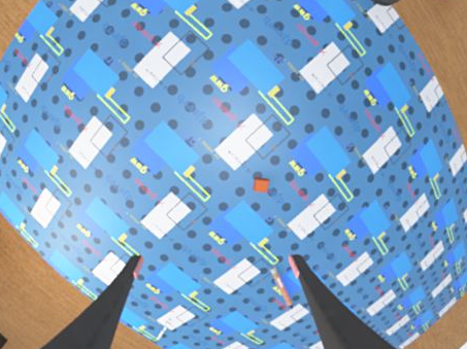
Please give the three-axis offset from the jaws to the pen. Reply in plain English.
Answer:
In the end effector's own frame, reaching the pen takes a move of 117 mm to the right, 225 mm down and 229 mm forward.
Compute the up-down displacement of the spot at pixel <91, 159> from the gripper's pointing axis in the gripper frame. Reply in plain English.
Answer:
The up/down offset of the spot at pixel <91, 159> from the tool axis, in the tool frame, is 8 mm up.
How far does the spot at pixel <91, 159> sit to either side of the jaws? Reply in plain English.
Answer:
In the left-right direction, the spot at pixel <91, 159> is displaced from the claw by 197 mm to the left.
If the gripper moves 100 mm in the direction it points, is it still short of the block, or not?
Answer:
yes
Estimate the distance between the camera and the spot at pixel <91, 159>. Reply in plain English.
Answer:
The spot at pixel <91, 159> lies at roughly 362 mm from the camera.
Please report the left/right offset of the block from the gripper. Reply in plain English.
Answer:
The off-center distance of the block from the gripper centerline is 66 mm to the right.
